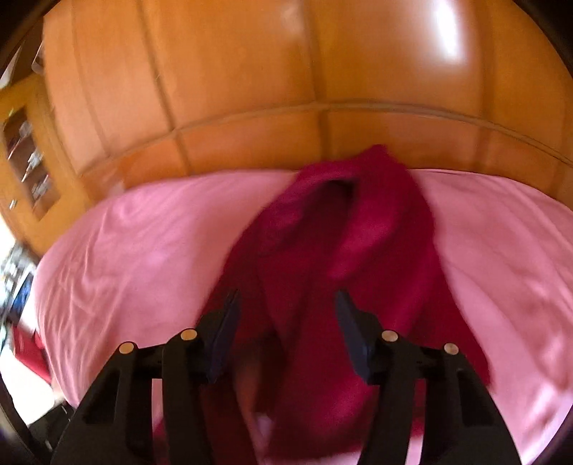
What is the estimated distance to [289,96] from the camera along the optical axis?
0.404m

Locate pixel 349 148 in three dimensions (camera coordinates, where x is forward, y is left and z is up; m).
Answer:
(0.464, -0.147, 0.212)

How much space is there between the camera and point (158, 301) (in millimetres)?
257

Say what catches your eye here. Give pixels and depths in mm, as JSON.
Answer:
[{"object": "garment", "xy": [357, 250], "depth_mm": 196}]

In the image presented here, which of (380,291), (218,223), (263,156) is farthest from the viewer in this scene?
(263,156)

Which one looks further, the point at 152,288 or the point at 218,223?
the point at 218,223

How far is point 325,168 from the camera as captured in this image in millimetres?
258

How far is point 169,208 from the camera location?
44.0 centimetres

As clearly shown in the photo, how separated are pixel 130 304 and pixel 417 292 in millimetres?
364

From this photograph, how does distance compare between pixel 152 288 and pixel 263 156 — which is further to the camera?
pixel 263 156

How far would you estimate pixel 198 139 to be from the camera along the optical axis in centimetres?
51.2

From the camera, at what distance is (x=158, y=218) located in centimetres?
41.8

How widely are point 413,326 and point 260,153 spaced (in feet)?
1.630

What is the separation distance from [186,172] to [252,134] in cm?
25.0

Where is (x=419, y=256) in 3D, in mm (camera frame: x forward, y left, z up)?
(185, -129, -15)

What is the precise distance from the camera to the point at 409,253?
7.38 inches

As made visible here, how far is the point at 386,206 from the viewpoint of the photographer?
22.6 centimetres

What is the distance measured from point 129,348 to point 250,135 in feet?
1.707
